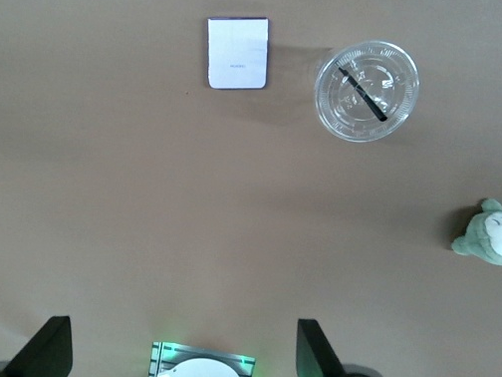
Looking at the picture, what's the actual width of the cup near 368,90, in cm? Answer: 9.9cm
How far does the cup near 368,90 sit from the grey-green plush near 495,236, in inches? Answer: 12.4in
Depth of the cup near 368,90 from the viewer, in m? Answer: 0.375m
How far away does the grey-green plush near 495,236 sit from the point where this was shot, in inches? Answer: 20.3in
